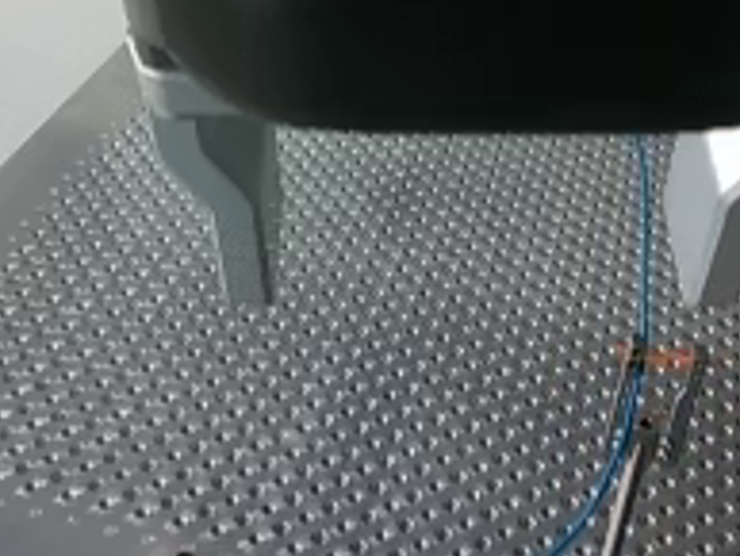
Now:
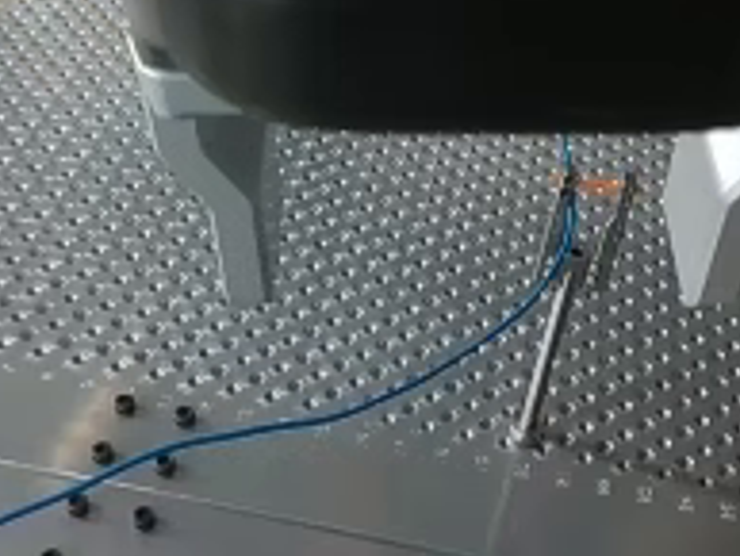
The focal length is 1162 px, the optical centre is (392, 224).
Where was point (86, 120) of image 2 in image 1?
[164, 265]
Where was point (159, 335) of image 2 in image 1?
[222, 489]
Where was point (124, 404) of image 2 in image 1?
out of view
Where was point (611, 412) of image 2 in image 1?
out of view
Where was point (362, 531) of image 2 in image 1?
out of view
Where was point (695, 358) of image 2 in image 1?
out of view
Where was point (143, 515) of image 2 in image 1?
out of view
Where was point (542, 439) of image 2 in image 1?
out of view
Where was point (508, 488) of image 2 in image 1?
out of view
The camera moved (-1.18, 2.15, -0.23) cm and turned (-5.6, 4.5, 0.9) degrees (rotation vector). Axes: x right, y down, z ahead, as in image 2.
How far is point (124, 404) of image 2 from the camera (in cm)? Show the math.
Same point in image 1: out of view, so can't triangulate
Depth ~ 57.1 cm
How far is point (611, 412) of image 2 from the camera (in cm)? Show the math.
Same point in image 1: out of view, so can't triangulate
Depth ~ 60.4 cm
